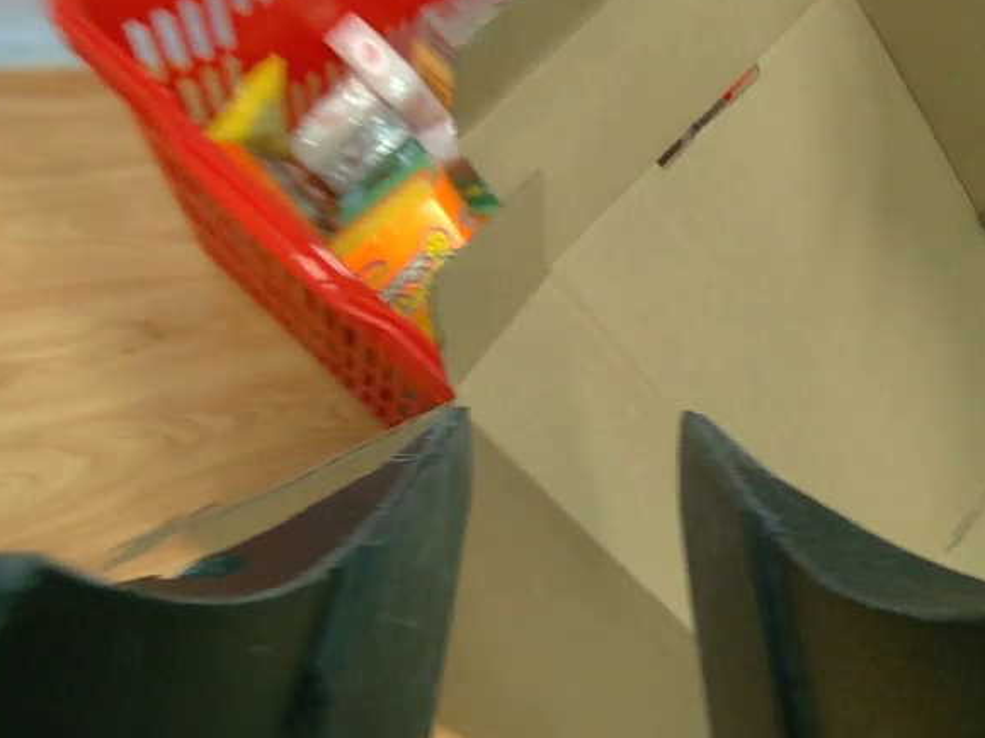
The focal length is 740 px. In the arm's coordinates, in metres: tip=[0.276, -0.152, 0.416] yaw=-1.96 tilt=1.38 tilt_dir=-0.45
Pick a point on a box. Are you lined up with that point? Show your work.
Box: pixel (774, 286)
Spot straight below the gripper: (388, 625)
Gap right in the picture: about 0.116 m
Gap up in the picture: about 0.106 m
Picture right, in the arm's axes = (cos(yaw), sin(yaw)) = (cos(-1.96), sin(-1.96)) = (-0.379, -0.925)
Picture up, in the arm's axes = (-sin(yaw), cos(yaw)) = (0.925, -0.379)
Move = gap right * picture right + gap up * picture up = 0.116 * (-0.379, -0.925) + 0.106 * (0.925, -0.379) = (0.054, -0.147) m
Goal = tip + move = (0.276, -0.152) + (0.054, -0.147) = (0.330, -0.299) m
Distance to move = sqrt(0.054^2 + (-0.147)^2) = 0.157 m
Lined up (within 0.02 m)? 0.157 >= 0.02, so no
